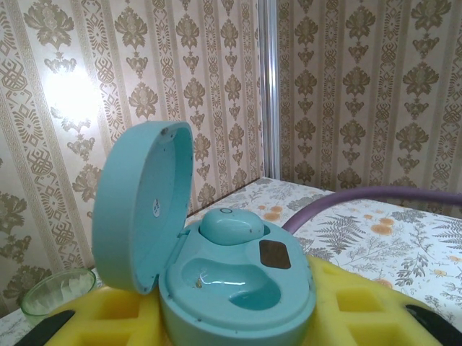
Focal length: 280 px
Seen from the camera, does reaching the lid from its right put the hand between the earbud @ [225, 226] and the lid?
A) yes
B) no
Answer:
A
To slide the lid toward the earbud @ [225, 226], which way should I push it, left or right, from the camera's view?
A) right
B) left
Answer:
A
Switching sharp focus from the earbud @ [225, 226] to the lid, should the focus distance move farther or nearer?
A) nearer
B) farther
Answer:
A
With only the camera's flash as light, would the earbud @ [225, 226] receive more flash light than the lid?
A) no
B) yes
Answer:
A
